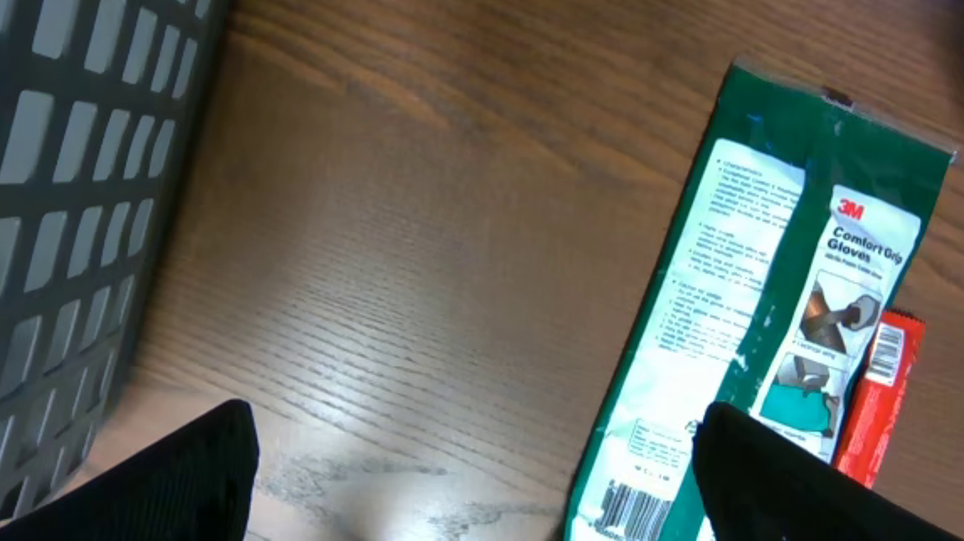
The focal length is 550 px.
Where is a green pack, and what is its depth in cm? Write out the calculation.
Position in the image: (813, 187)
Endpoints: (644, 297), (853, 376)
Span in pixels = √((853 - 644)² + (376 - 297)²) = 223 px
True span ≈ 12.2 cm
Distance = focal length × true span / span in pixels = 550 × 12.2 / 223 = 30.1 cm
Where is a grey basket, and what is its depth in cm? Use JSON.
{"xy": [76, 21], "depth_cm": 15.2}
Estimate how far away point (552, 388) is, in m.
0.307
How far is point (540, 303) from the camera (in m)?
0.302
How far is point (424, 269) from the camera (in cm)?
29.8
